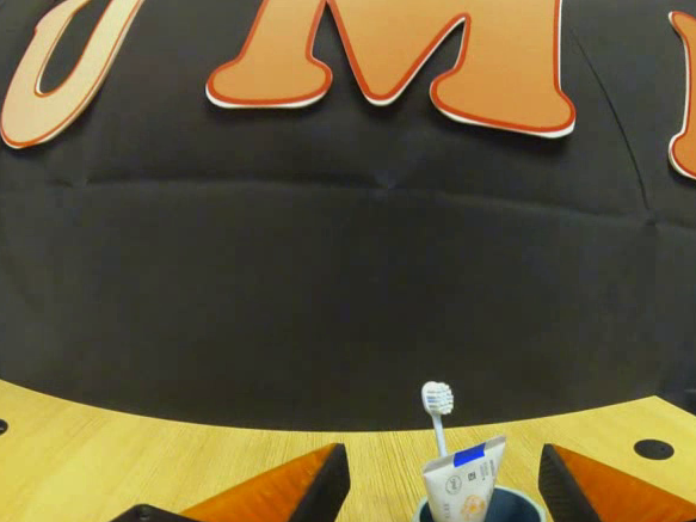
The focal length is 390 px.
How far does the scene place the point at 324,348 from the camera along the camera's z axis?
38.8 centimetres

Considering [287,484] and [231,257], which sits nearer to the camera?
[287,484]

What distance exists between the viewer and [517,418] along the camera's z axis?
16.42 inches

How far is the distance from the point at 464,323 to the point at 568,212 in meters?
0.184

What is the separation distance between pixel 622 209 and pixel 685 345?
1.003ft

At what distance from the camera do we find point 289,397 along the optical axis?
1.313 feet

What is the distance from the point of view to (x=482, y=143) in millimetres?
349

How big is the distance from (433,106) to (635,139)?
26.3cm

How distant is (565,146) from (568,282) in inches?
7.07

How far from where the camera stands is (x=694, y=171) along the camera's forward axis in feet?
1.130

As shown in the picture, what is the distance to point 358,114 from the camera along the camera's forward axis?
0.342m

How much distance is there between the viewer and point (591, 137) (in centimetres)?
34.4

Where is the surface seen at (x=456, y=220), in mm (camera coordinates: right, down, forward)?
(107, -47, 364)

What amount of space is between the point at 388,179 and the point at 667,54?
0.467m

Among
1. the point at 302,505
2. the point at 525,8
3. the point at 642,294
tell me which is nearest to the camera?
the point at 302,505

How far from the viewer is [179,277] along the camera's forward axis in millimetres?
370

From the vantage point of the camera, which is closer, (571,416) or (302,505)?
(302,505)

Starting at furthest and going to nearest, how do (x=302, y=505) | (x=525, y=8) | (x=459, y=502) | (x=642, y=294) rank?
(x=642, y=294) → (x=525, y=8) → (x=459, y=502) → (x=302, y=505)

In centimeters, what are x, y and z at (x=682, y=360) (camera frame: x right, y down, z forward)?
(52.3, 18.2, 40.9)

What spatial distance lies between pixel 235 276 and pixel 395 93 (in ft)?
0.833

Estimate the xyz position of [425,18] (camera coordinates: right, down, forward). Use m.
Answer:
(0.059, -0.284, 0.309)

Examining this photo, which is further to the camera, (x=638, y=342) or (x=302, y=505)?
(x=638, y=342)

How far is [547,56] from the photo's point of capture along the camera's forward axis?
0.314 metres
